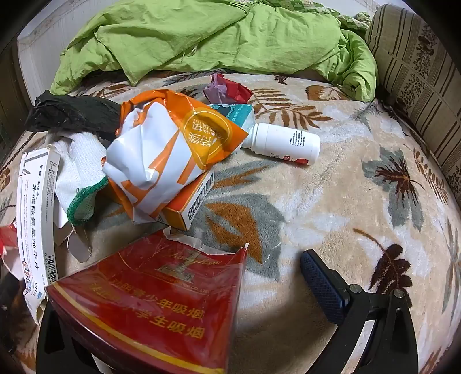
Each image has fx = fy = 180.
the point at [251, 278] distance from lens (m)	0.095
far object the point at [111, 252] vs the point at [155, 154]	point at [111, 252]
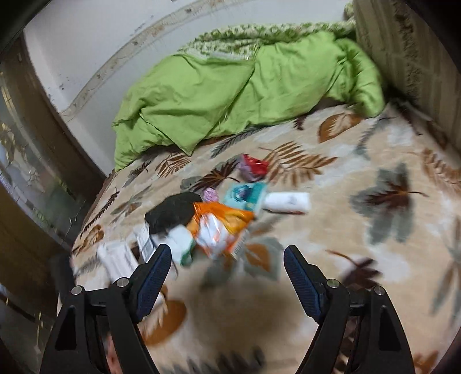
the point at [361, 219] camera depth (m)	0.188
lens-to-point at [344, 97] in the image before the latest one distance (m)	0.301
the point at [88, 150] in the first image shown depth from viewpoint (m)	0.092
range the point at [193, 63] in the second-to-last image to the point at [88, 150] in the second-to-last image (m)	0.360
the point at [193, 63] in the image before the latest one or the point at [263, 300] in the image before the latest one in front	point at [263, 300] in the image before the latest one
